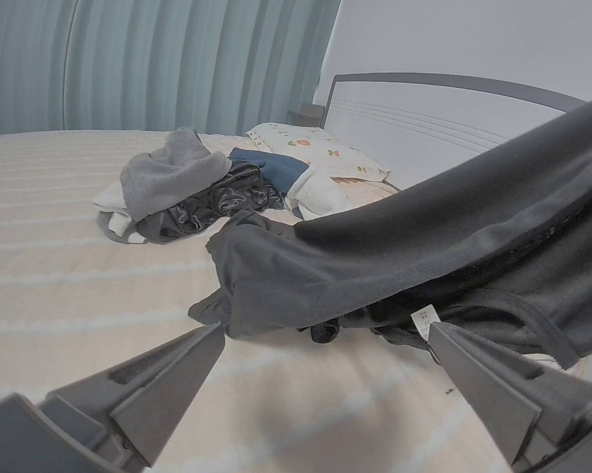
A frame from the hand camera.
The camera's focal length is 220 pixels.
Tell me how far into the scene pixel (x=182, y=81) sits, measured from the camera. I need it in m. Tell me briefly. Close to 1.119m.
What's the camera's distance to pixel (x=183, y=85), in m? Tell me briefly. It's roughly 1.136m from the lens.
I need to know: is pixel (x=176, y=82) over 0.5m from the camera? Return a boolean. True
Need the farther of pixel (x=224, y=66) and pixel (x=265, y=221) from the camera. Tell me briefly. That would be pixel (x=224, y=66).
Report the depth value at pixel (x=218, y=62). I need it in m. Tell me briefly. Looks like 1.122m.
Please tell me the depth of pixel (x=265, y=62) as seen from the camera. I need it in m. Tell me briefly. Maybe 1.220m.
